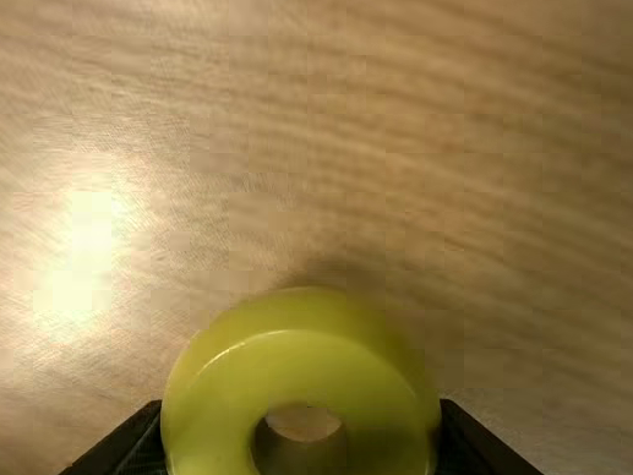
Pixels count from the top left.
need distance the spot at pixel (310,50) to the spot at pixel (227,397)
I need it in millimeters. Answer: 71
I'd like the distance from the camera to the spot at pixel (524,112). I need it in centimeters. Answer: 10.2
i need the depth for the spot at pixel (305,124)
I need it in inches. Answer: 4.1
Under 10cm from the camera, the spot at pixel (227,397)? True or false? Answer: true
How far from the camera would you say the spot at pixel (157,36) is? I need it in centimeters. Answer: 10.1
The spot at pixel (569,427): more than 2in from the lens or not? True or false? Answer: true
